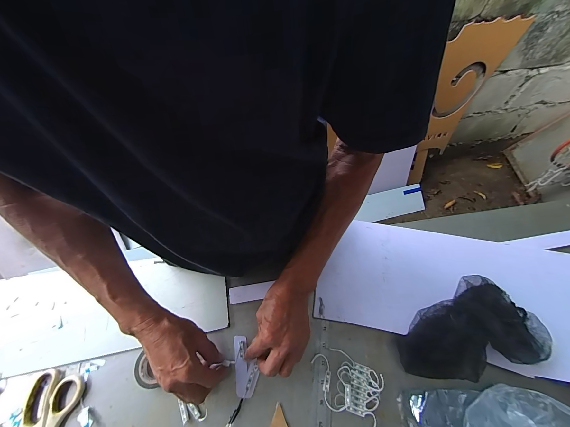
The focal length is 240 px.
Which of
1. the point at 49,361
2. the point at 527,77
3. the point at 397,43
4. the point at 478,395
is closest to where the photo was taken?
the point at 397,43

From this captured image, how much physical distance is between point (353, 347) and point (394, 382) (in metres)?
0.075

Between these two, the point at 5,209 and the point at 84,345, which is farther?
the point at 84,345

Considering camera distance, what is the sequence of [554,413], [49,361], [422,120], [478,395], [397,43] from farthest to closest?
[49,361] → [478,395] → [554,413] → [422,120] → [397,43]

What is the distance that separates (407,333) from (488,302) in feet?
0.463

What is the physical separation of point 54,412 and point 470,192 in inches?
71.69

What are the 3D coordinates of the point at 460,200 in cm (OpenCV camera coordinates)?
(103.5, -7.5, 143.1)

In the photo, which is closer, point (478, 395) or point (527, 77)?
point (478, 395)

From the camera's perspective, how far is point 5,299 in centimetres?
43.3

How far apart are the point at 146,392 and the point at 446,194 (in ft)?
5.389

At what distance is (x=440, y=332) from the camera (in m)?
0.375

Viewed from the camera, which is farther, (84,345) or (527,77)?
(527,77)

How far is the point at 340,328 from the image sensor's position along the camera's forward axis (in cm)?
40.9

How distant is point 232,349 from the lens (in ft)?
1.299

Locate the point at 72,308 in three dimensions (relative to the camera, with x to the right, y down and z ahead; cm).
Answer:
(-37.5, 16.8, 42.7)

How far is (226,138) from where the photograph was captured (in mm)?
272

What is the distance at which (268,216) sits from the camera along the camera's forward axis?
0.305 m

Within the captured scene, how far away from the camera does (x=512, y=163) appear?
1480 millimetres

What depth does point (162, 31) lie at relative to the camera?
22.8 centimetres

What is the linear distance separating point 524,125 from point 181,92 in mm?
1856

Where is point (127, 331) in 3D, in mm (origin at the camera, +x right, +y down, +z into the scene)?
(-207, 155, 318)

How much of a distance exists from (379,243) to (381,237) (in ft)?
0.040

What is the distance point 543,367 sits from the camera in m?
0.361
